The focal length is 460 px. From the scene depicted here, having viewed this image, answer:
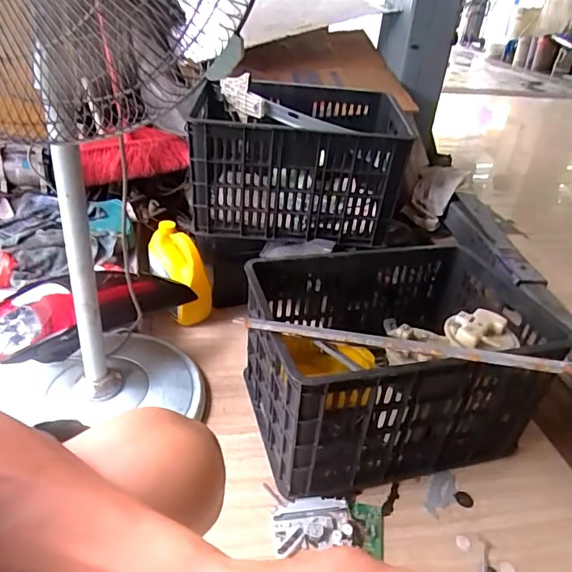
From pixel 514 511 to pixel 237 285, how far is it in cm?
80.9

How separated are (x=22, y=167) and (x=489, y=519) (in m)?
1.241

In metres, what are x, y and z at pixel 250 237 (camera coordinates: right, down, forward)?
(-0.083, -0.115, 1.090)

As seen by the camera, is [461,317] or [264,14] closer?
[461,317]

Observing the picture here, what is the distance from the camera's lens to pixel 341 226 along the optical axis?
43.85 inches

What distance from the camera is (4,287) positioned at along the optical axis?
3.132 ft

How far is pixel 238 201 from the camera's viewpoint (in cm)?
103.1

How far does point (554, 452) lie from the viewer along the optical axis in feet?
2.977

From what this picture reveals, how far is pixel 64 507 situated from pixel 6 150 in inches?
43.98

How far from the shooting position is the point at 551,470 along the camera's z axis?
875 mm

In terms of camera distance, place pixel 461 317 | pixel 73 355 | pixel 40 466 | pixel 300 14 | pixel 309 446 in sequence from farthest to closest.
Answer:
pixel 300 14, pixel 73 355, pixel 461 317, pixel 309 446, pixel 40 466

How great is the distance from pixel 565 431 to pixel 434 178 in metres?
1.128

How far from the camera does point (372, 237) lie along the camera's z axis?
3.656 feet

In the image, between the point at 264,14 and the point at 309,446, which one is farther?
the point at 264,14

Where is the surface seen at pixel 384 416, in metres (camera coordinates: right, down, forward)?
(0.155, 0.204, 0.735)

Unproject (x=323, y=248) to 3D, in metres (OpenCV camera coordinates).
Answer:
(0.087, -0.086, 1.077)

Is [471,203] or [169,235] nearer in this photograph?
[169,235]

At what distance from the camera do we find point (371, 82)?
155.7cm

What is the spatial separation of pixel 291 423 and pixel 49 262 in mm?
657

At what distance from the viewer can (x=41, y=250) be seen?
3.273 feet

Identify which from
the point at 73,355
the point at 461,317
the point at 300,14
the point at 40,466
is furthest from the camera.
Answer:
the point at 300,14

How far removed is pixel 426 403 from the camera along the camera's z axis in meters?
0.729

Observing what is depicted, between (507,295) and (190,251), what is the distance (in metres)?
0.679
